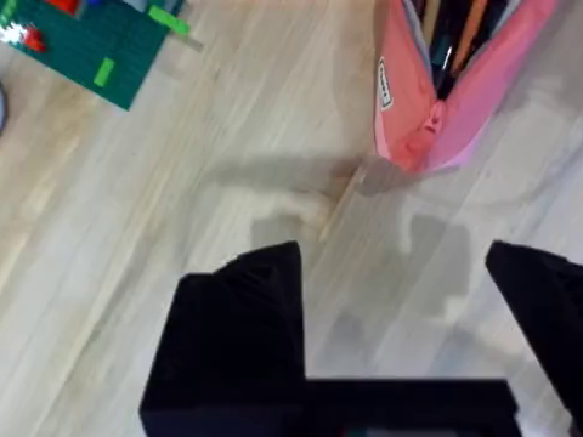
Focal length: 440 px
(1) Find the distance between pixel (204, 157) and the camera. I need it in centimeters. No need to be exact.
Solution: 39cm
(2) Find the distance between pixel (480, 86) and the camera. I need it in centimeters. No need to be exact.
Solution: 29cm
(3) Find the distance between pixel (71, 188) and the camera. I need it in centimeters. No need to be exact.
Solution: 40cm
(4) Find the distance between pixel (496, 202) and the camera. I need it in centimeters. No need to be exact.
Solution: 37cm
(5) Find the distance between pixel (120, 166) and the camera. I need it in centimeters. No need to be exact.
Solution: 39cm
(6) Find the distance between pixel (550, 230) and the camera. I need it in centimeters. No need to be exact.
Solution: 37cm
